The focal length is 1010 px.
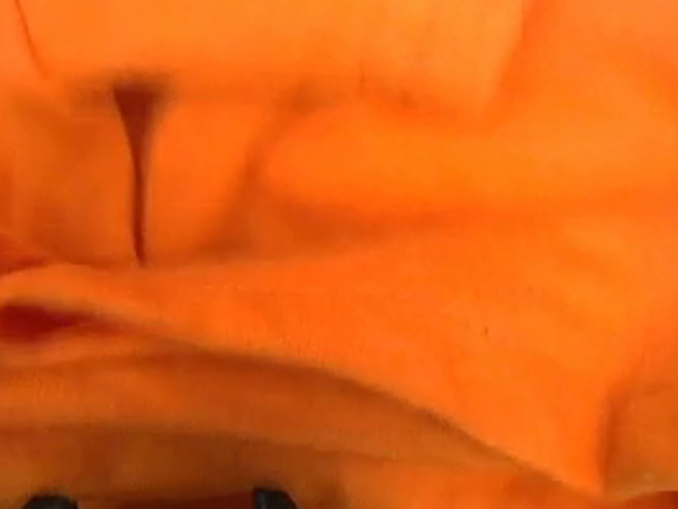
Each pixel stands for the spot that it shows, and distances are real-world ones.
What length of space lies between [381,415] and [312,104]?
0.159 feet

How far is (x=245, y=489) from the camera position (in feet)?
0.460

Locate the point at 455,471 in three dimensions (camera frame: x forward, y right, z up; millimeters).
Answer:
(138, 16, -30)

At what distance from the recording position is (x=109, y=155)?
0.497 ft

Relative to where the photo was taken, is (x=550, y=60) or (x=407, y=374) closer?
(x=407, y=374)

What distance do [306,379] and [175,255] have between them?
3.5 cm

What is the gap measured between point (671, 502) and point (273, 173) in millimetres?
71

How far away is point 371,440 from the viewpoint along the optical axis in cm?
13.0

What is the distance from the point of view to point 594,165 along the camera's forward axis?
14.8 cm

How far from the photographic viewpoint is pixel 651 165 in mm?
147

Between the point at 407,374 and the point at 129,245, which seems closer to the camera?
the point at 407,374

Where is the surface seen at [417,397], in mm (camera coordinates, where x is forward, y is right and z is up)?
(124, 9, -17)

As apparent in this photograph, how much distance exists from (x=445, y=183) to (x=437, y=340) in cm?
2.8

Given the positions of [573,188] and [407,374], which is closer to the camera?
[407,374]

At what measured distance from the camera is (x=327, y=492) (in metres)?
0.139

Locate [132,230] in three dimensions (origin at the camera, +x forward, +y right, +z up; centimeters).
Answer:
(15.2, -3.2, 0.4)

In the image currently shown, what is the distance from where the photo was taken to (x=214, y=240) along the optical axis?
0.153 m

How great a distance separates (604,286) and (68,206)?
0.255ft

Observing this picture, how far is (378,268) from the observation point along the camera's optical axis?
0.460ft

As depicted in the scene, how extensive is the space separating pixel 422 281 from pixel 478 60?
0.112 ft

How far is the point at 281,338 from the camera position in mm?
126
